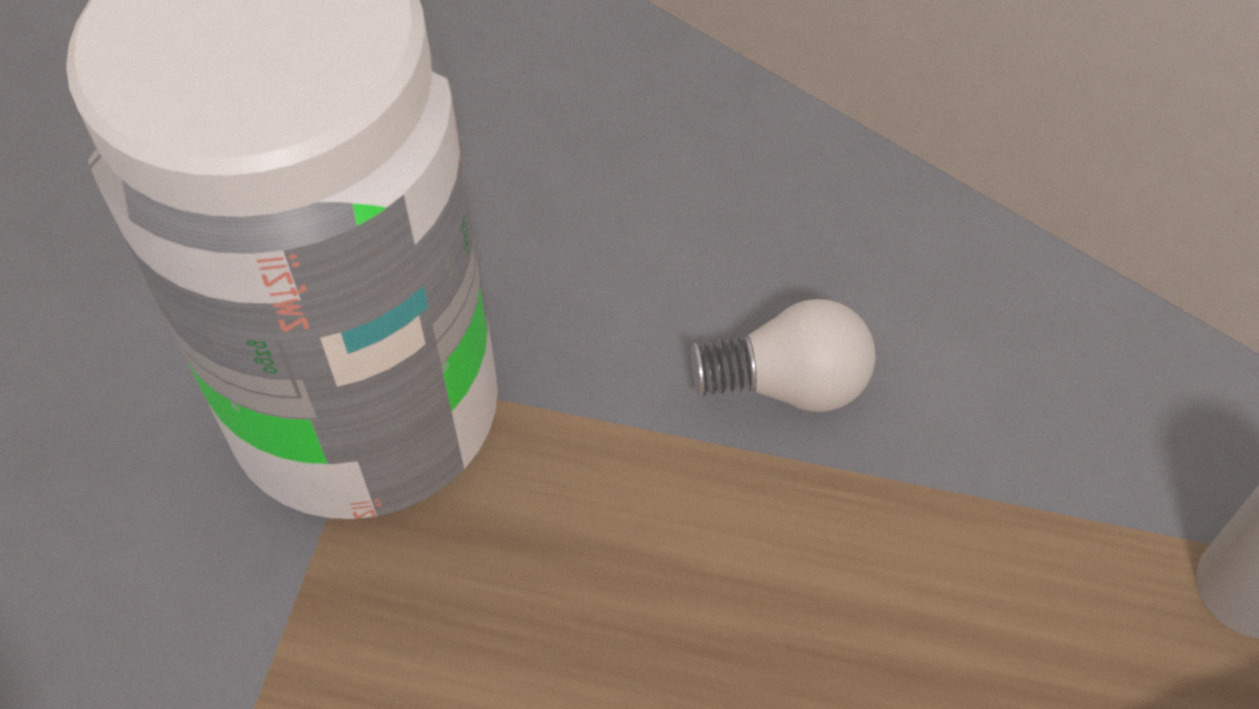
Can you tell if the bulb located at column 793, row 358 is more than 80 cm away from the camera? Answer: no
Can you tell if the jar located at column 299, row 233 is more than 15 cm away from the camera? Answer: yes
Can you tell if the spot at column 419, row 395 is more than 60 cm away from the camera? Answer: no
Can you tell if the spot at column 309, row 231 is more than 12 cm away from the camera? Answer: yes
Can you tell if the spot at column 668, row 408 is more than 10 cm away from the camera? Answer: yes
